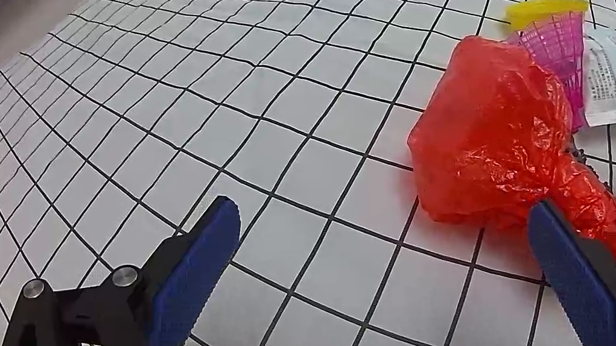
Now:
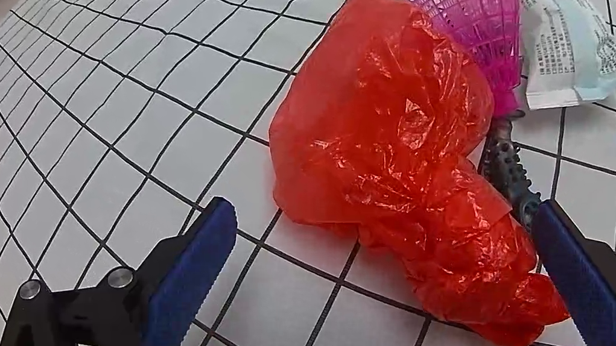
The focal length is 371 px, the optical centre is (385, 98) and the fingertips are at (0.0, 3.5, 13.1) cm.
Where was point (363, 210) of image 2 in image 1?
[509, 196]
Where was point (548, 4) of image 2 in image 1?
[593, 45]
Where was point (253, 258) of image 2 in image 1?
[397, 253]
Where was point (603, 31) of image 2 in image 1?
out of view
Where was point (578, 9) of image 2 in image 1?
[615, 48]
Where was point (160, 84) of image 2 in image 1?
[264, 112]
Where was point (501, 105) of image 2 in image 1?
[574, 122]
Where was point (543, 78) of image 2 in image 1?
[596, 102]
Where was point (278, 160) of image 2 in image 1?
[421, 168]
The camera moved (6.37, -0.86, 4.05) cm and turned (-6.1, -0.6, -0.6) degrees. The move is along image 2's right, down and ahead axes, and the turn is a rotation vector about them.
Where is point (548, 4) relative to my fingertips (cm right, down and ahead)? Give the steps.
Same point in image 1: (593, 45)
Lens distortion: too large to triangulate
Depth ≈ 20.0 cm
Right of the camera ≈ 9.6 cm
Down from the camera ≈ -5.6 cm
From the fingertips = (right, down, depth) − fingertips = (9.6, -5.6, 20.0) − (0.0, 3.5, 13.1) = (9.6, -9.1, 6.9) cm
Between the fingers? no
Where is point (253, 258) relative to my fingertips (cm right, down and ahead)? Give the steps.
Same point in image 1: (397, 253)
Lens distortion: too large to triangulate
Depth ≈ 14.3 cm
Right of the camera ≈ -5.7 cm
Down from the camera ≈ 7.0 cm
From the fingertips = (right, down, depth) − fingertips = (-5.7, 7.0, 14.3) − (0.0, 3.5, 13.1) = (-5.7, 3.5, 1.2) cm
Between the fingers? no
